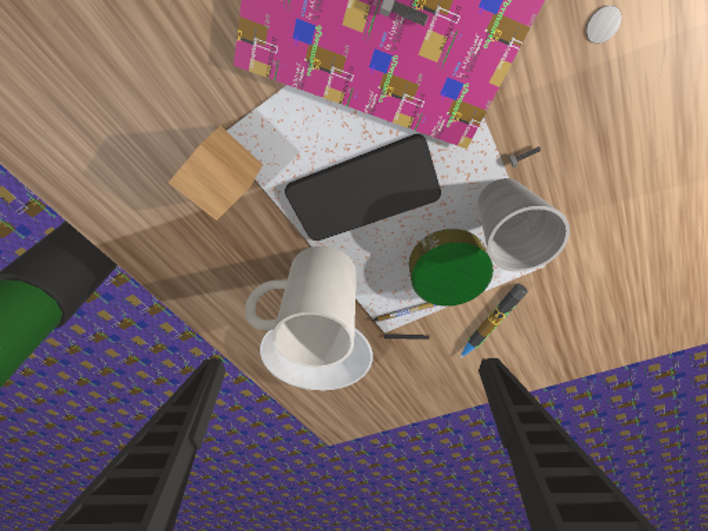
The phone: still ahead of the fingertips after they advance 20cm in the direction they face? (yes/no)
yes
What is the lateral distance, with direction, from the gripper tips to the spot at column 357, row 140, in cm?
right by 0.5
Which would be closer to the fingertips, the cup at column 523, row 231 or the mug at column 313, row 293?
mug
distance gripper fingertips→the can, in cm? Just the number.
28.1
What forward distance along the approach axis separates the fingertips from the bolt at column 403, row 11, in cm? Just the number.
24.4
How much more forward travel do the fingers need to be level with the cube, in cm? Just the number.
21.8
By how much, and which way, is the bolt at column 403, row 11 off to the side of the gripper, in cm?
right by 3.6
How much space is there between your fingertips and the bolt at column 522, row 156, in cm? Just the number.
29.9
